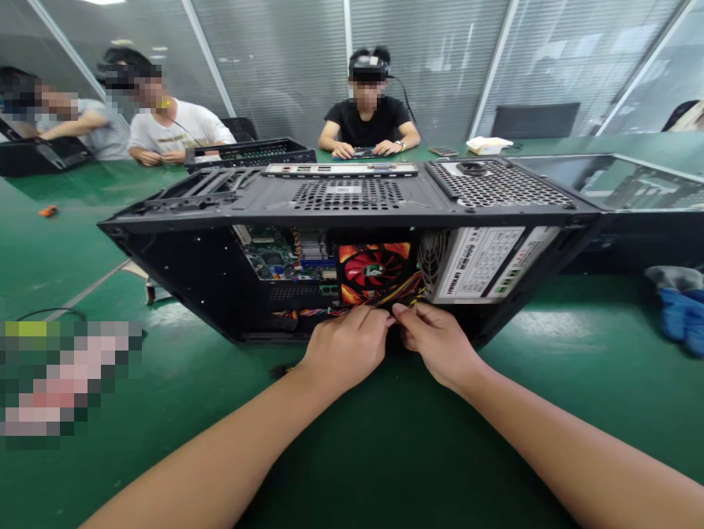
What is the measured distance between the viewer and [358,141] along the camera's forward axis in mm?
1394

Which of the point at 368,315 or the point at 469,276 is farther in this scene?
the point at 368,315

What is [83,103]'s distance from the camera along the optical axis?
139.3 cm

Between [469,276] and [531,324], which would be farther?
[531,324]

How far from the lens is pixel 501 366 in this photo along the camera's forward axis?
32.5 cm

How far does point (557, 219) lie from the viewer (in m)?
0.16

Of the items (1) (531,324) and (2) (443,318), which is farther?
(1) (531,324)

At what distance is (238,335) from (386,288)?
22.9 cm

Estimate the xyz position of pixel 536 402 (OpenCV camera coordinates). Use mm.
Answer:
(164, 162, 226)

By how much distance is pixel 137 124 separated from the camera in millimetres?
1308

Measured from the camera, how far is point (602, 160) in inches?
23.70

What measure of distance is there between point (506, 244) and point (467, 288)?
7.2 cm

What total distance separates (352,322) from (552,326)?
0.32 metres

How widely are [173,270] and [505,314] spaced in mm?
351

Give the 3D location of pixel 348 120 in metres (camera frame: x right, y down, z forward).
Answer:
(-0.019, -1.016, 1.306)

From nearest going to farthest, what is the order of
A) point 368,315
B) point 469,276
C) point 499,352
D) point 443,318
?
1. point 469,276
2. point 368,315
3. point 443,318
4. point 499,352

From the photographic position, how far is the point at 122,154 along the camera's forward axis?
1630mm

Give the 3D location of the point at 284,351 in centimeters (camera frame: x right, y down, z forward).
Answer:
(-9.3, 15.8, 33.8)

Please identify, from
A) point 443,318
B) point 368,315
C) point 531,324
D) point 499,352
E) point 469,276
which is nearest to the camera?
point 469,276

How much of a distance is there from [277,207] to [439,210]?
0.12m

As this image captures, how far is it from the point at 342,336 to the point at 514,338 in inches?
10.43

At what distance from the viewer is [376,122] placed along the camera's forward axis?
132.7 cm

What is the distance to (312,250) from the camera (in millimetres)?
348
